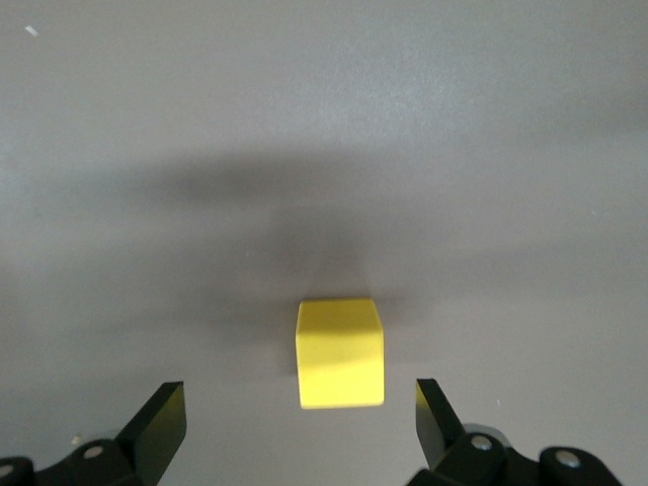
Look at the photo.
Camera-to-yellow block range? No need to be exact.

~218 mm

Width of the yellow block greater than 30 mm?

yes

